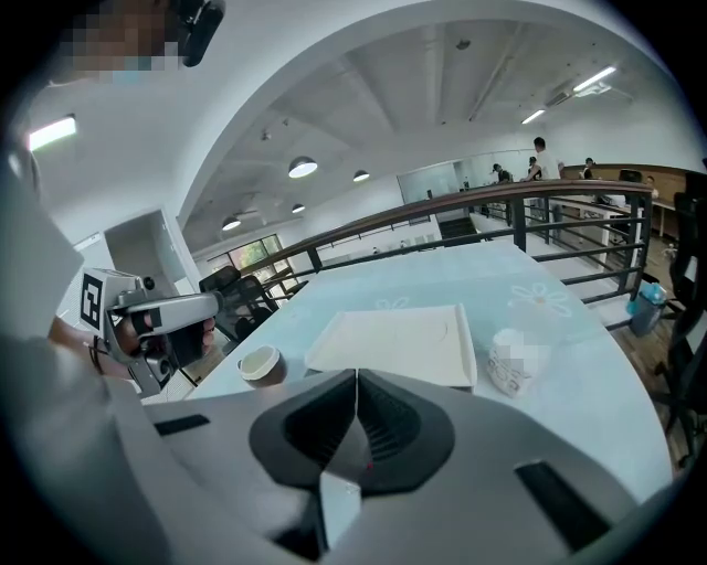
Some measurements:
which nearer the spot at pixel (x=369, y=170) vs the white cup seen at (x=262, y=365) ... white cup seen at (x=262, y=365)
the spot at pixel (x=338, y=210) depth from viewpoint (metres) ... 6.03
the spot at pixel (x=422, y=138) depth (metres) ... 4.10
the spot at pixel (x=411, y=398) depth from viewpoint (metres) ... 0.07
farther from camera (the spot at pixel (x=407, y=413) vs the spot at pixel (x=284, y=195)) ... spot at pixel (x=284, y=195)
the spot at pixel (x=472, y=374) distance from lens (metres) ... 0.15
